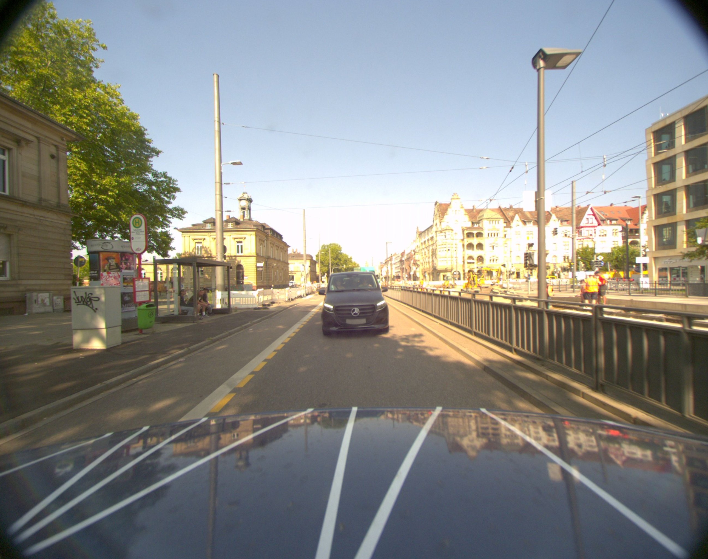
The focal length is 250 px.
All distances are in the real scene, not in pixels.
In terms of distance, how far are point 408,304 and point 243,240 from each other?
3626 centimetres

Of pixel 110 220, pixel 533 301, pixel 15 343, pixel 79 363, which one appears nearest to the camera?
pixel 79 363

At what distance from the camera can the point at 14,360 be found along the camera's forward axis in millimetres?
5491

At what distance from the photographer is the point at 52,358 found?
5.59 m

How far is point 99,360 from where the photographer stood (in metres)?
5.45

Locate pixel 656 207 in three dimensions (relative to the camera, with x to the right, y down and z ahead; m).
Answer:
(35.81, -8.52, 29.42)

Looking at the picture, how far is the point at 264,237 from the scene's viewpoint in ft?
147

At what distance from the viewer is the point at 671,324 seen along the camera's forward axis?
8.55m

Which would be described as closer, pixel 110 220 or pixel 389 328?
pixel 389 328

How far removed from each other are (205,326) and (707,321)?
18.0 metres

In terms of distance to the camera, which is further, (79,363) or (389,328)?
(389,328)

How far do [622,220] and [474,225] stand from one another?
43.5m

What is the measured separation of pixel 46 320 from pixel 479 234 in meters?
77.9

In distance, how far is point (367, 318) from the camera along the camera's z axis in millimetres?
7135

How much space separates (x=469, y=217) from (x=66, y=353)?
7713cm

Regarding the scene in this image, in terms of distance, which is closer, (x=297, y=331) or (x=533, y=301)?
(x=297, y=331)

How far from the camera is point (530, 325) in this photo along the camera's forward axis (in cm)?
371

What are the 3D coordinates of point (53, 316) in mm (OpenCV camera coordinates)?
(-14478, 1797, 12109)

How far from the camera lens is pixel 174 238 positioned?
980 inches

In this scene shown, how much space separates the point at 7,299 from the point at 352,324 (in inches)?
636

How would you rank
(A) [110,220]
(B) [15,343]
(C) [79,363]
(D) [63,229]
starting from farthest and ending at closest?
(A) [110,220], (D) [63,229], (B) [15,343], (C) [79,363]

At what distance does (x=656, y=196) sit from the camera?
2930 centimetres

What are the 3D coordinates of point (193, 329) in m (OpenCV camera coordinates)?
(-5.66, 1.77, 8.83)
